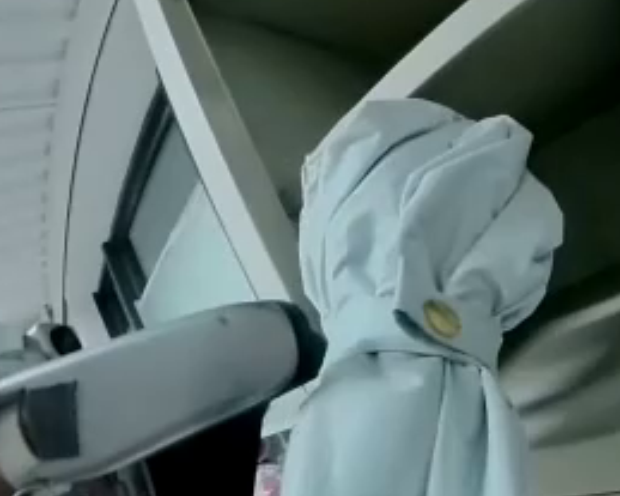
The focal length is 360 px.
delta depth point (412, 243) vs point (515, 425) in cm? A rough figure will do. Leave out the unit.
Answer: 2
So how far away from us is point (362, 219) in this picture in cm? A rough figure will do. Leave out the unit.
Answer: 10
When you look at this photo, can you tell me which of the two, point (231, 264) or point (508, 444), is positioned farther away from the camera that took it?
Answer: point (231, 264)
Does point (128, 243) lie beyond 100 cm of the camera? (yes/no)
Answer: yes
